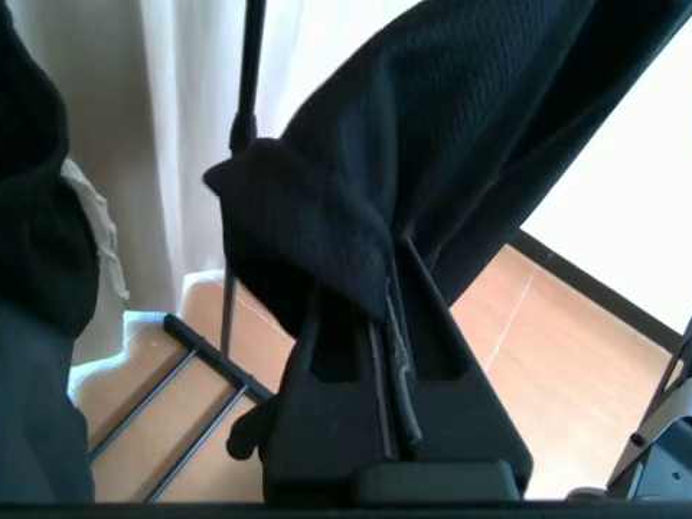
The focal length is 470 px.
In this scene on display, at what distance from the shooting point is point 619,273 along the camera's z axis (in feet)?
5.111

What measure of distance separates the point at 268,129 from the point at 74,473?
0.746 meters

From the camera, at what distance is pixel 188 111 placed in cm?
80.1

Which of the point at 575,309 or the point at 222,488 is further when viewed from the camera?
the point at 575,309

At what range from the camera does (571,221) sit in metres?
1.549

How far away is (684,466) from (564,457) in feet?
3.300

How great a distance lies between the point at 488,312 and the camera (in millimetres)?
1542

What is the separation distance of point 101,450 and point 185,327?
344 millimetres

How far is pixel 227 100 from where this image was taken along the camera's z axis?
842 mm

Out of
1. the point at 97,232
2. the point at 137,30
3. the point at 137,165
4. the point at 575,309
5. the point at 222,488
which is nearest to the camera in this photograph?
the point at 97,232

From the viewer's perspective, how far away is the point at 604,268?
157.8cm

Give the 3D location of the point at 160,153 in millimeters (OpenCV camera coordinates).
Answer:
(-314, -179, 777)

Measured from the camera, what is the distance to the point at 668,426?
421mm

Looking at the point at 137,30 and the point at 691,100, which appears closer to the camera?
the point at 137,30

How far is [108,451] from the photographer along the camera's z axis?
105.7 centimetres

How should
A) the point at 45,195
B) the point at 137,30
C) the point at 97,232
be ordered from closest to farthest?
the point at 45,195 → the point at 97,232 → the point at 137,30

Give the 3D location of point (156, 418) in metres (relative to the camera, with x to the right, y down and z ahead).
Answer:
(-0.463, 0.387, 1.119)

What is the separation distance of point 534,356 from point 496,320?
155 mm

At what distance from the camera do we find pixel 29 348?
296 millimetres

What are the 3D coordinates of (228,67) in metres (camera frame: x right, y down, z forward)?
(-0.200, -0.327, 0.784)

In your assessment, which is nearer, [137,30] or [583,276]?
[137,30]

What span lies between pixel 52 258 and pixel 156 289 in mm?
905

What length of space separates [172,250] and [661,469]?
93.3 centimetres
